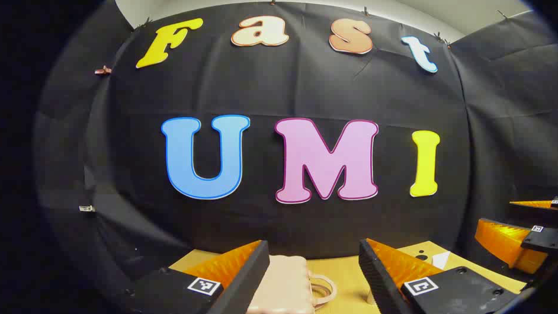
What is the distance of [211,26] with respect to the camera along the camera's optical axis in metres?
0.632

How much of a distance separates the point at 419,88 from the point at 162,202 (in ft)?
3.962

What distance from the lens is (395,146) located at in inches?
24.32

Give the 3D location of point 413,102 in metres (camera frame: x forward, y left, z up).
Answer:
(0.619, -0.543, 0.264)

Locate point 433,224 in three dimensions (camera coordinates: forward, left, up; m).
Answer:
(0.618, -0.687, -0.366)

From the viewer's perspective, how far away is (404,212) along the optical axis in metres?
0.620

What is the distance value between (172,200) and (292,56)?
76.0 centimetres

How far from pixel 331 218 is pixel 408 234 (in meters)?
0.387

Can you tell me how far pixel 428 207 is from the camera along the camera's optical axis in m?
0.615

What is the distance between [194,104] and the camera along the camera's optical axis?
61.8cm

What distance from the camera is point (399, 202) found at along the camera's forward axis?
61.9cm

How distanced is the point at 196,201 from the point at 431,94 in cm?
109.9

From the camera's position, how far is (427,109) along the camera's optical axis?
617mm

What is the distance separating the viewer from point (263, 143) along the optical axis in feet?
2.040

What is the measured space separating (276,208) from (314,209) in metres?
0.129

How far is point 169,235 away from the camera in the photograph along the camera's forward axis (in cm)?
69.1

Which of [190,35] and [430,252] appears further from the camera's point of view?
[190,35]

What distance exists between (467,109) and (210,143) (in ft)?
4.040

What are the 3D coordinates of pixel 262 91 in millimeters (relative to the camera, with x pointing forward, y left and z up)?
(624, 66, 252)
